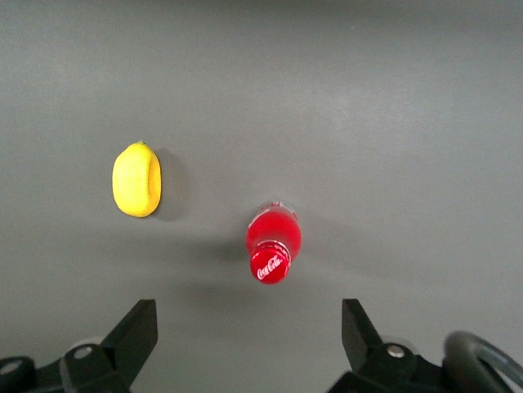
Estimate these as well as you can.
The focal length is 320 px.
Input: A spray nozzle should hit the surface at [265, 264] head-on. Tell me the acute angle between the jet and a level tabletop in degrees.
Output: 84
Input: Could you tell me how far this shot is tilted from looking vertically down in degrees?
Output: 6
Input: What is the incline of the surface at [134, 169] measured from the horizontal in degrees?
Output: 13
